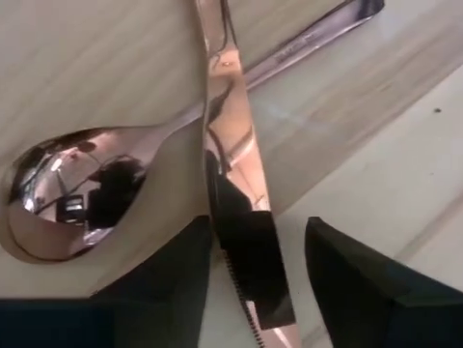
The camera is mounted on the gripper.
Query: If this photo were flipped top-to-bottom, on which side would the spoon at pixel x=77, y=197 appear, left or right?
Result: left
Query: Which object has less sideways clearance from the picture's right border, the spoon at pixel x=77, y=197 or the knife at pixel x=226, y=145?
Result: the knife
